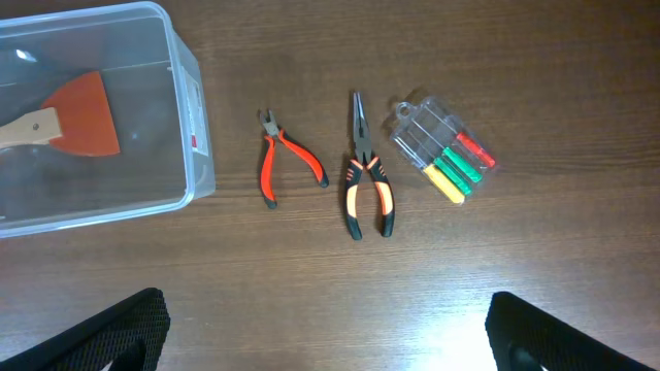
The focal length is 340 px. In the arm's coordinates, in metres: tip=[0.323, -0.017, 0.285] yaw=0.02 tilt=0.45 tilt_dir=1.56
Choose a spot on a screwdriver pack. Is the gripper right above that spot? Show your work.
Screwdriver pack: at (440, 147)
Going straight down, the gripper lands at: (325, 220)
Gap right in the image: about 0.134 m
Gap up in the image: about 0.085 m
Image right, in the arm's axes = (cos(yaw), sin(yaw)) = (cos(0.02), sin(0.02)) = (1.000, 0.020)
Image up, in the arm's axes = (-sin(yaw), cos(yaw)) = (-0.020, 1.000)
Move = gap right * image right + gap up * image up = 0.134 * (1.000, 0.020) + 0.085 * (-0.020, 1.000) = (0.132, 0.088) m
Target = tip + move = (0.323, -0.017) + (0.132, 0.088) = (0.455, 0.071) m
Distance to move = sqrt(0.132^2 + 0.088^2) = 0.159 m
Lined up (within 0.02 m)? 0.159 >= 0.02, so no
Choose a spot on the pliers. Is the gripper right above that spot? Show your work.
Pliers: at (273, 130)
Going straight down, the gripper lands at: (325, 220)
Gap right in the image: about -0.059 m
Gap up in the image: about 0.103 m
Image right, in the arm's axes = (cos(yaw), sin(yaw)) = (cos(0.02), sin(0.02)) = (1.000, 0.020)
Image up, in the arm's axes = (-sin(yaw), cos(yaw)) = (-0.020, 1.000)
Move = gap right * image right + gap up * image up = -0.059 * (1.000, 0.020) + 0.103 * (-0.020, 1.000) = (-0.061, 0.102) m
Target = tip + move = (0.323, -0.017) + (-0.061, 0.102) = (0.262, 0.085) m
Distance to move = sqrt((-0.061)^2 + 0.102^2) = 0.119 m
Lined up (within 0.02 m)? 0.119 >= 0.02, so no
